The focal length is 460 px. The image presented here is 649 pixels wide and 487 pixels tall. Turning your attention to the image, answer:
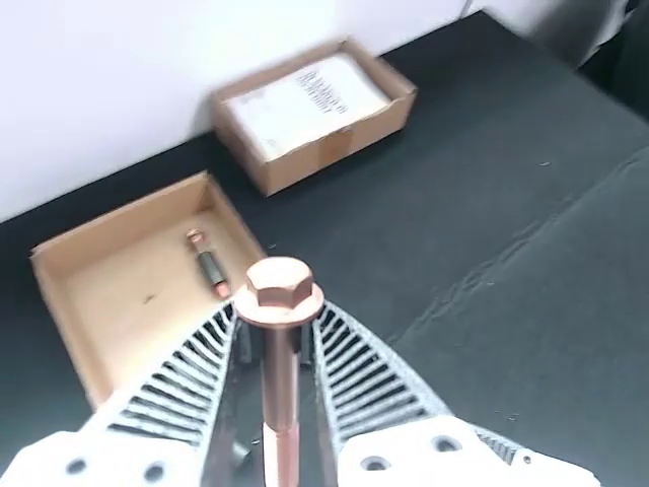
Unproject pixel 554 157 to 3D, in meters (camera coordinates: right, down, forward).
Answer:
(0.284, -0.094, 0.552)

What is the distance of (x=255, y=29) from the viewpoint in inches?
18.34

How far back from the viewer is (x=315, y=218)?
46.2 cm

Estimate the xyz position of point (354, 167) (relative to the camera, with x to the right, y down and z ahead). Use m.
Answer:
(0.042, -0.076, 0.505)

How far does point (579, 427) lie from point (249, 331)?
37.4 centimetres

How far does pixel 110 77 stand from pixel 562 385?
47.5 cm

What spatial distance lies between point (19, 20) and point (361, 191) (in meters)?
0.324

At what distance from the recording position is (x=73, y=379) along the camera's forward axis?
0.354 meters

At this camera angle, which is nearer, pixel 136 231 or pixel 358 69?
pixel 136 231

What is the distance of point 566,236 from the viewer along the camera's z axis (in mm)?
488

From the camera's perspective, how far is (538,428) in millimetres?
376

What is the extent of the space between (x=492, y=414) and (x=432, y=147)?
0.296 metres

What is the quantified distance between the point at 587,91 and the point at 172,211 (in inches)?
22.47

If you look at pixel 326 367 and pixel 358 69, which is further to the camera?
pixel 358 69

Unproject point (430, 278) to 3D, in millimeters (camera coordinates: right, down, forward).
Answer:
(109, 40, 441)

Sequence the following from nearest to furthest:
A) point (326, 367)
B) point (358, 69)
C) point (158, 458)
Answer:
point (158, 458) → point (326, 367) → point (358, 69)

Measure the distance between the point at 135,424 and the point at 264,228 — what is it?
0.367 meters

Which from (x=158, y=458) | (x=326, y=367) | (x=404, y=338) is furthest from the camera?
(x=404, y=338)

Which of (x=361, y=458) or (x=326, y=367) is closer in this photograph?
(x=361, y=458)

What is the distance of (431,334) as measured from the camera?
1.342 ft

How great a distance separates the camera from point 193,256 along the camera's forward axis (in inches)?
16.48

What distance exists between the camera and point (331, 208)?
47.1 cm

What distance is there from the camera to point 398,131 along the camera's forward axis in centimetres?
54.6
